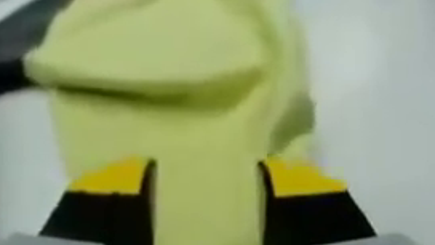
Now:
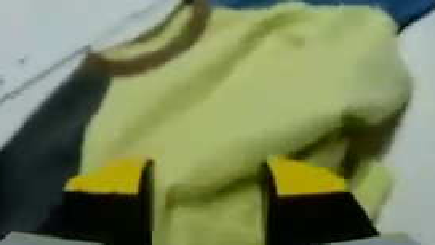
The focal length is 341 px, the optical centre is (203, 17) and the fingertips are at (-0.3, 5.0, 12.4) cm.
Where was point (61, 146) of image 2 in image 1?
[33, 27]
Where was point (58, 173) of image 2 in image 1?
[25, 43]
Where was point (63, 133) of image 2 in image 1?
[36, 20]
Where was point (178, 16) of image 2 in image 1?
out of view
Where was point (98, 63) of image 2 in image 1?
out of view
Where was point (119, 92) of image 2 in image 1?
[82, 2]
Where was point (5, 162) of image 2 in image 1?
out of view
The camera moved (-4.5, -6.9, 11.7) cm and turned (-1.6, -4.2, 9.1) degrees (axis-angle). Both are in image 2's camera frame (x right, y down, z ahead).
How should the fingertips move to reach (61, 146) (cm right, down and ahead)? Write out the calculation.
Match in image 1: (33, 27)
Lens distortion: too large to triangulate
Estimated depth ≈ 22.0 cm
Right of the camera ≈ -10.3 cm
Down from the camera ≈ 9.4 cm
From the fingertips = (right, down, depth) - fingertips = (-10.3, 9.4, 22.0) - (-0.3, 5.0, 12.4) = (-10.0, 4.4, 9.6) cm
If I closed now, would that point be between the fingertips? no
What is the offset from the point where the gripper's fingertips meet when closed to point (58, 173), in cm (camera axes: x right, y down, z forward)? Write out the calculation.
Match in image 1: (25, 43)
Lens distortion: too large to triangulate
Estimated depth ≈ 20.0 cm
Right of the camera ≈ -9.9 cm
Down from the camera ≈ 10.7 cm
From the fingertips = (right, down, depth) - fingertips = (-9.9, 10.7, 20.0) - (-0.3, 5.0, 12.4) = (-9.6, 5.7, 7.6) cm
If I closed now, would that point be between the fingertips? no
